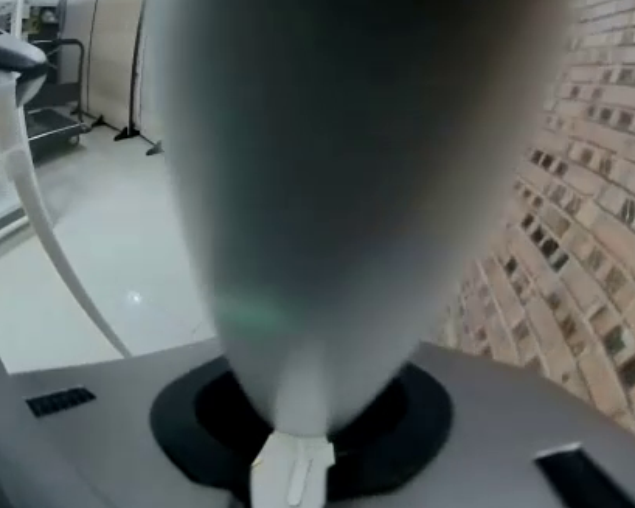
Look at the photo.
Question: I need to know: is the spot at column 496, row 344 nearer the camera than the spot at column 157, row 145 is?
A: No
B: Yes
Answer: B: Yes

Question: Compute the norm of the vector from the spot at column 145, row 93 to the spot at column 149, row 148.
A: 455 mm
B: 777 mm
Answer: A: 455 mm

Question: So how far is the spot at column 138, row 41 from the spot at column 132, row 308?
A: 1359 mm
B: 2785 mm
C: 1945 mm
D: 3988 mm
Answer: C: 1945 mm

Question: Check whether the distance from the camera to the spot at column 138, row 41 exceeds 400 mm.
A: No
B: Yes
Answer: B: Yes

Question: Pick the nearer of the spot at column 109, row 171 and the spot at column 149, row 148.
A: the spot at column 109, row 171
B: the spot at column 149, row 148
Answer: A: the spot at column 109, row 171

